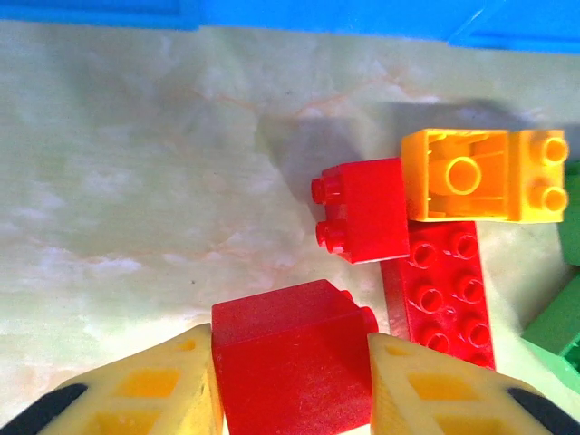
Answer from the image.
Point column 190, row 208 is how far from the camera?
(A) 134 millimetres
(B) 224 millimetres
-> (A)
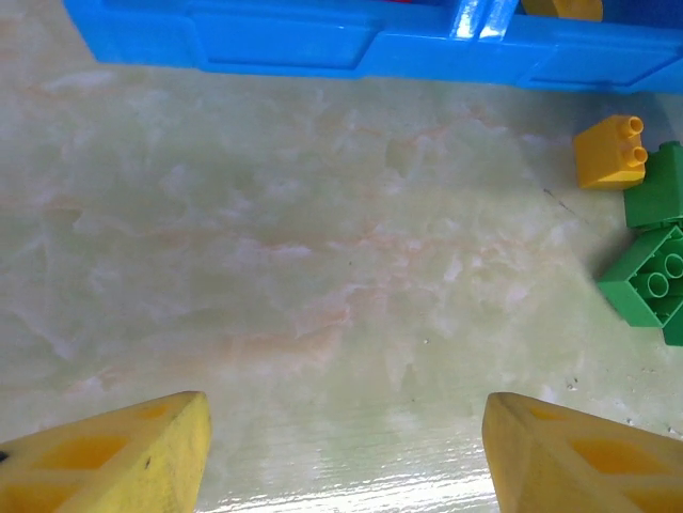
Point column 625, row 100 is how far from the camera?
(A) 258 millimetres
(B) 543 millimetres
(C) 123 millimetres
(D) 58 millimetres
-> (A)
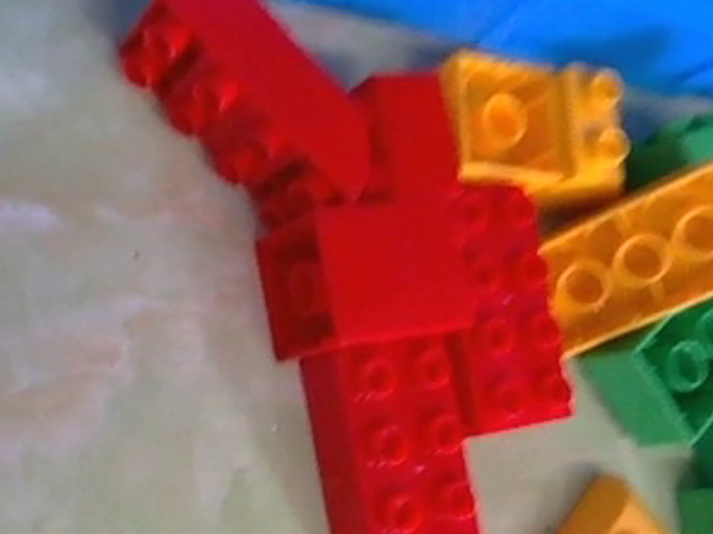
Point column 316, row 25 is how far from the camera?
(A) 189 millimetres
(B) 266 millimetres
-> (B)
